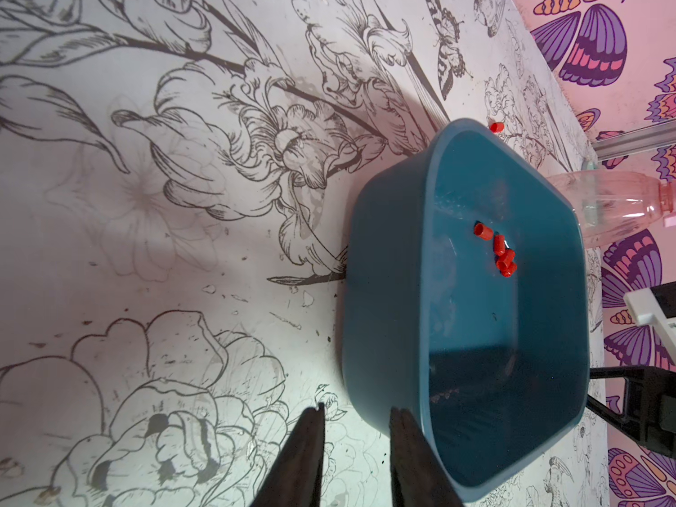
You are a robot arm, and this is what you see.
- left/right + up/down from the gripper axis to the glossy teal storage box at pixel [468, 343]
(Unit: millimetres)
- Move the gripper 89 millimetres right and 84 millimetres down.
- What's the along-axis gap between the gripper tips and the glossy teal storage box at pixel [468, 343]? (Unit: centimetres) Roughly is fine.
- 13 centimetres from the fingertips.
